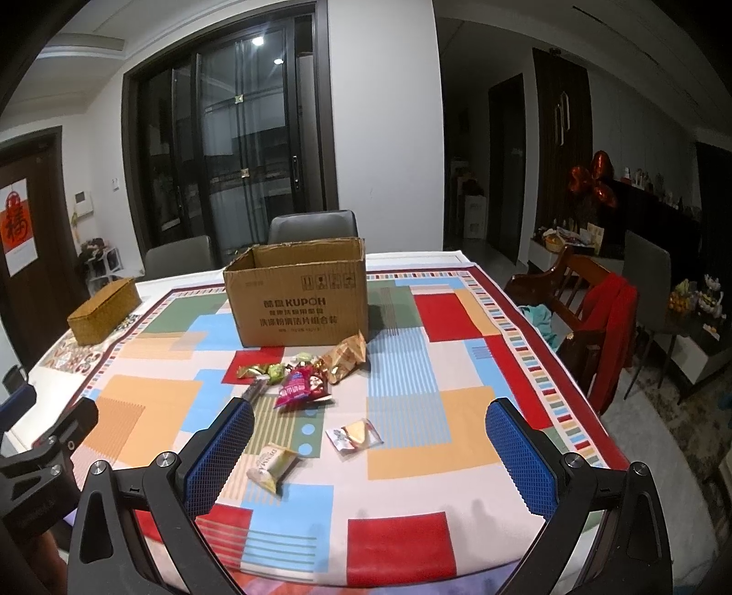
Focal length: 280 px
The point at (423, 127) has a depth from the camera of 49.4 inches.
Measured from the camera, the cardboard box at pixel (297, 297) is 17.0 inches away.
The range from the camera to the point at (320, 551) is 7.7 inches.
